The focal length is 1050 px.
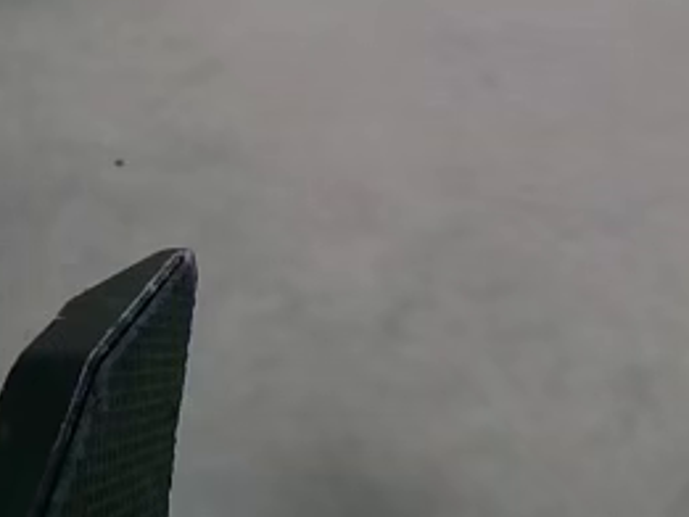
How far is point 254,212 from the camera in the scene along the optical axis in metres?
0.190

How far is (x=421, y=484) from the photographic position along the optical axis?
0.154 metres

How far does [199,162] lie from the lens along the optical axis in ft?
0.651

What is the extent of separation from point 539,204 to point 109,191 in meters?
0.079

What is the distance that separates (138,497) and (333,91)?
0.137 m

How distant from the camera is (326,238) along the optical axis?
0.186 meters

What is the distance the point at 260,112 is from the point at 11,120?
0.158 feet

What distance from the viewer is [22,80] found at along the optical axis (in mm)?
212

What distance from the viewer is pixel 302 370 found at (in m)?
0.167

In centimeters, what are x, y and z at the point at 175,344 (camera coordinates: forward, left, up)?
(10.0, 1.6, -0.8)

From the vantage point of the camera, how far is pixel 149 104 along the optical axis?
209mm

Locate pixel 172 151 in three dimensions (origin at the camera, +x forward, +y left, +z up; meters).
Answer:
(0.200, 0.033, 0.021)

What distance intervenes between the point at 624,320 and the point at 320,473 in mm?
58

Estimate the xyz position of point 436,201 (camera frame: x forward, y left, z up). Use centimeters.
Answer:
(19.2, -1.7, 1.1)

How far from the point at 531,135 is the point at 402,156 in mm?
27

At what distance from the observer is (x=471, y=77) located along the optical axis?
0.705 ft

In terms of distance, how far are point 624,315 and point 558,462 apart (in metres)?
0.032

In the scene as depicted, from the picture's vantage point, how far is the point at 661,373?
168 millimetres
